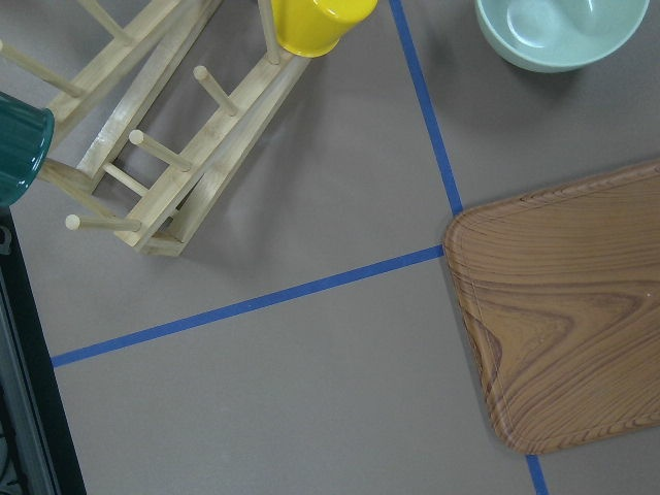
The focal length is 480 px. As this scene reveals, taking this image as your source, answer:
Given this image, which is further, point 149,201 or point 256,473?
point 256,473

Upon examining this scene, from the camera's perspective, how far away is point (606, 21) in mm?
393

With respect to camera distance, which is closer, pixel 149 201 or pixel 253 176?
pixel 149 201

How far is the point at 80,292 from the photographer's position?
1.452 ft

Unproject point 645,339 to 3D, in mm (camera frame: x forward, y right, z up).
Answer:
(399, 263, -75)

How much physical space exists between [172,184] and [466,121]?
25.7 centimetres

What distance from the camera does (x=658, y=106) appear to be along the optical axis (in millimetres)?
416

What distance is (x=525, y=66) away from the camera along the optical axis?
0.39m

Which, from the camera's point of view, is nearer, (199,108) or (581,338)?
(581,338)

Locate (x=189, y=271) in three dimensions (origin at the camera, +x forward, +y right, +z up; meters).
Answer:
(0.438, -0.129, -0.020)

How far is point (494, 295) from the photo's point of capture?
0.41 m

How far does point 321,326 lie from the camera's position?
42.8 cm

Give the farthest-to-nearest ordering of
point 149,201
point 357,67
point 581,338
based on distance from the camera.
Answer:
point 357,67 → point 581,338 → point 149,201

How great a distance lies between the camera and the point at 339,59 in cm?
43.5

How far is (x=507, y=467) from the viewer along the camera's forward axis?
41.3cm

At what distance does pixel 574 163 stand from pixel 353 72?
0.693 feet

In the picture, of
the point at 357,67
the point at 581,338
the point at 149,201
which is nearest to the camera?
the point at 149,201

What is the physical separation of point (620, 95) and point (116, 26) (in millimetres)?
418

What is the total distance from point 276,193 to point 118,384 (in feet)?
0.74

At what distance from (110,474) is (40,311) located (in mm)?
163

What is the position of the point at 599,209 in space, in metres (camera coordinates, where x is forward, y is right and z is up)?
(0.405, 0.228, 0.034)

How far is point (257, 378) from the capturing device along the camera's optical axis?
43.0cm

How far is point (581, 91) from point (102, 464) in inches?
21.40
